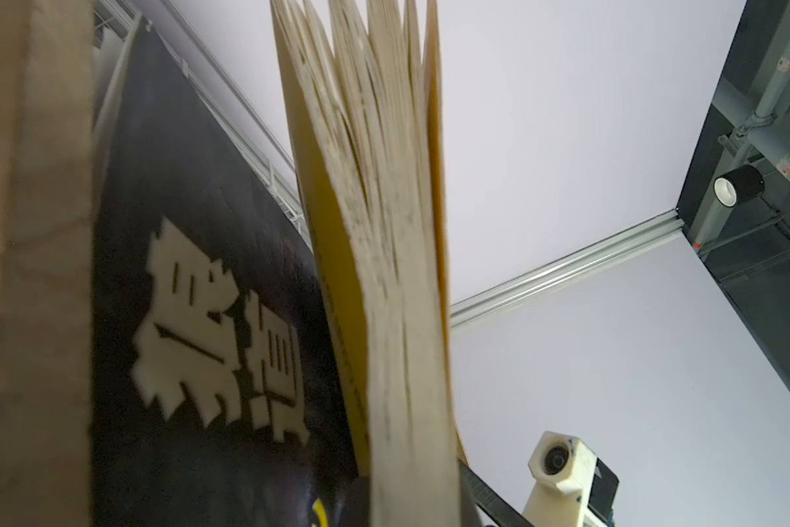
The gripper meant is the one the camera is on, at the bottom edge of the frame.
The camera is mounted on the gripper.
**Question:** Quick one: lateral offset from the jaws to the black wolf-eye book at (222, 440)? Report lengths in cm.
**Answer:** 5 centimeters left.

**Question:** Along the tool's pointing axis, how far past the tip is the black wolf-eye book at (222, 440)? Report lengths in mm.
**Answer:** 24 millimeters.

